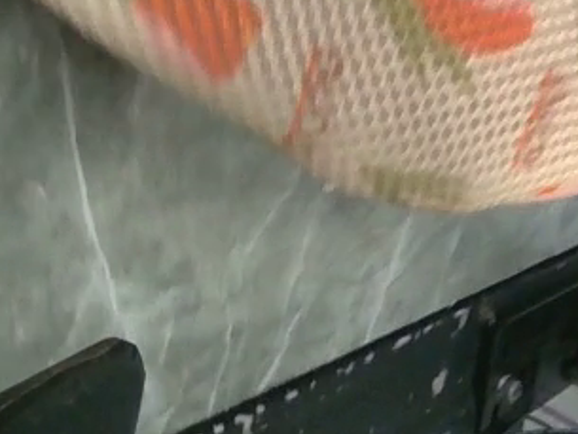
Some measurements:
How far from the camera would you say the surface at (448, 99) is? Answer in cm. 14.8 cm
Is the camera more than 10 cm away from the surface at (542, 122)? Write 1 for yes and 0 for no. 1
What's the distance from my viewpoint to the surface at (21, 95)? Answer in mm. 200 mm
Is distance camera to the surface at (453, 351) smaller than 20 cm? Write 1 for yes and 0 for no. 0
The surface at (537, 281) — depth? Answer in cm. 39.0 cm
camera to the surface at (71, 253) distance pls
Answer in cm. 22.1 cm
